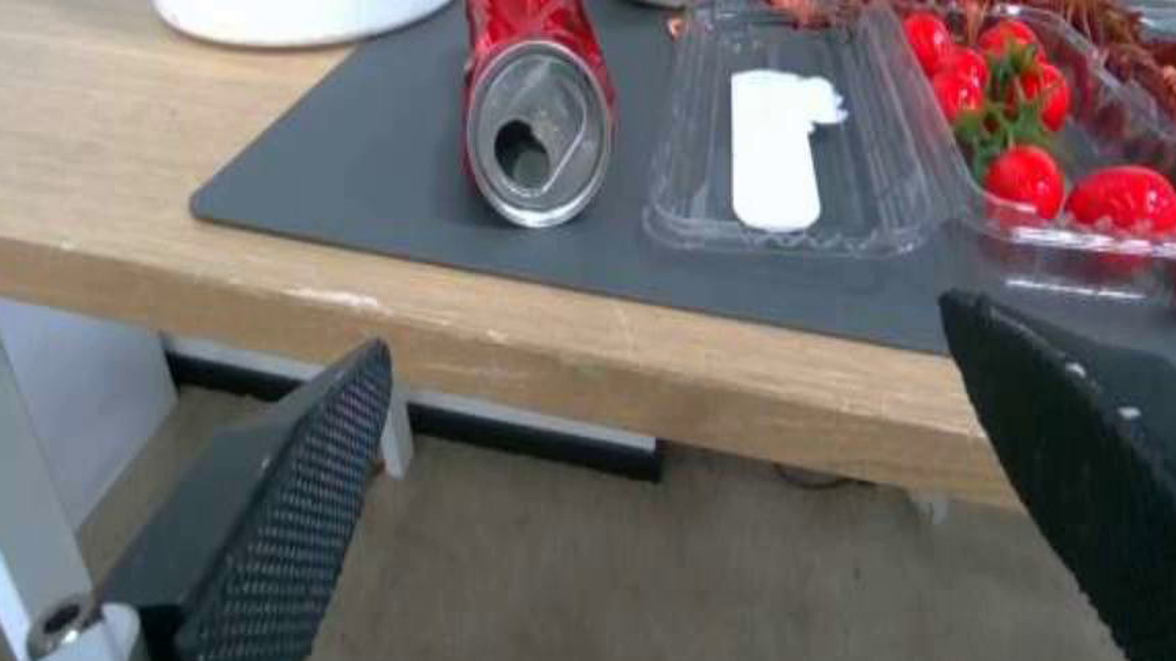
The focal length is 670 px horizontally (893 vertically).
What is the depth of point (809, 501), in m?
1.155
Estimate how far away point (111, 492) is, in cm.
111.7
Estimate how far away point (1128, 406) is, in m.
0.079
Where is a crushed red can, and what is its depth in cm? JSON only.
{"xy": [540, 93], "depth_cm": 24.0}
